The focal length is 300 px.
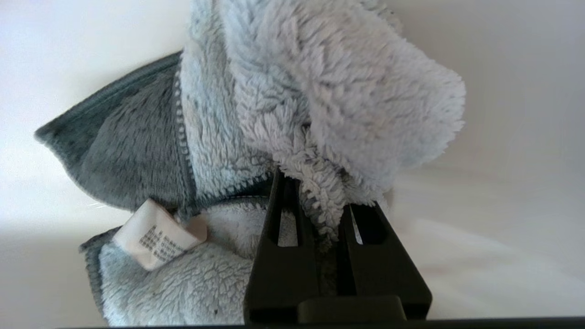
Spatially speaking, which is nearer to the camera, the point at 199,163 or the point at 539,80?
the point at 539,80

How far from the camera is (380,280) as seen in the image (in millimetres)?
75

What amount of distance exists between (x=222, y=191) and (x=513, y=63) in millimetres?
117

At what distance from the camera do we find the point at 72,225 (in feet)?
0.550

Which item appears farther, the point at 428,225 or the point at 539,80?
the point at 428,225

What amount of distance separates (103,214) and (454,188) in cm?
17.9

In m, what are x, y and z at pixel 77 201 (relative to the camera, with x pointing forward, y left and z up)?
(0.161, 0.120, -0.021)

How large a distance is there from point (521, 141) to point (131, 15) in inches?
5.87

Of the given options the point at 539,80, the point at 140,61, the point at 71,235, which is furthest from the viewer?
the point at 71,235

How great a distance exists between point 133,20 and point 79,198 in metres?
0.105

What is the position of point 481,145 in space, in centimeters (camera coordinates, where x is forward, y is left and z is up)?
(10.3, -6.7, 0.7)

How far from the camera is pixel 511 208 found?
10.9 cm

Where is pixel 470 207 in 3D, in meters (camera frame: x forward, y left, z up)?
(0.114, -0.069, -0.017)

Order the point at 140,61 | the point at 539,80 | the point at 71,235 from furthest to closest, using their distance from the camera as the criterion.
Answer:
the point at 71,235
the point at 140,61
the point at 539,80

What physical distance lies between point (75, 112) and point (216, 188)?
0.230ft

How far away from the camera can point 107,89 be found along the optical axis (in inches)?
4.86

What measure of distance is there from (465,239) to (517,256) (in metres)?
0.020

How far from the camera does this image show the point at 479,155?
0.344 feet

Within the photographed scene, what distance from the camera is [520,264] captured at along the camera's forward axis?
11.8cm

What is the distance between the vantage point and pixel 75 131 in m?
0.129

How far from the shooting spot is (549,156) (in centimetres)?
10.0

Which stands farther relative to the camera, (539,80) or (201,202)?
(201,202)

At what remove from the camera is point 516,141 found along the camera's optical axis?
99 mm
